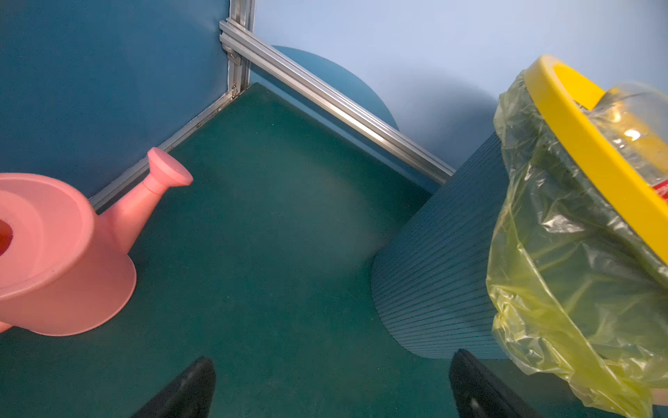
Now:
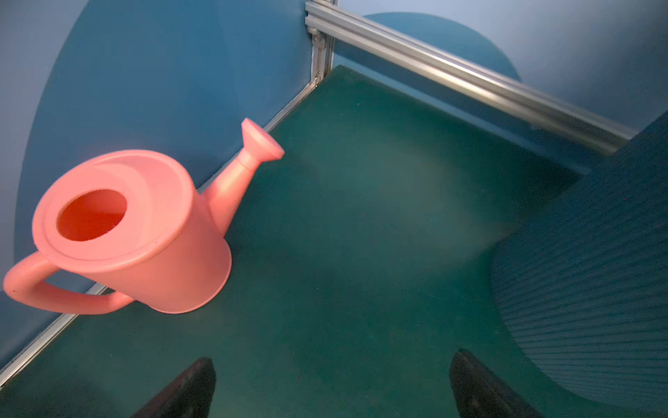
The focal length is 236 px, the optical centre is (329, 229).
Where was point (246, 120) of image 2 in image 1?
[153, 150]
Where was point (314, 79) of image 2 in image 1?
[231, 91]
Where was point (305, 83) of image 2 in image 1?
[222, 93]
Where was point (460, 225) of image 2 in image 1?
[352, 236]
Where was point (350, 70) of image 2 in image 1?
[266, 90]
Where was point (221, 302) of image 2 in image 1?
[123, 318]
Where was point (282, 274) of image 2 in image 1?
[192, 286]
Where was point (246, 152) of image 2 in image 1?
[153, 178]
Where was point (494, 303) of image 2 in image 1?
[372, 296]
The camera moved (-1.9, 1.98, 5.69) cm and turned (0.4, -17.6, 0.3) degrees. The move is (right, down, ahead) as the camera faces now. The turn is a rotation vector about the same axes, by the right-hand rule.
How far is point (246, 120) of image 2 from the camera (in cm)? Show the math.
Same point in image 1: (153, 150)
Lens distortion: small, but non-square pixels can throw off triangulation
Depth by eye ≈ 19.8 cm
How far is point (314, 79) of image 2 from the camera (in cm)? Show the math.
Same point in image 1: (231, 91)
Lens distortion: small, but non-square pixels can throw off triangulation
Depth by eye ≈ 48.0 cm
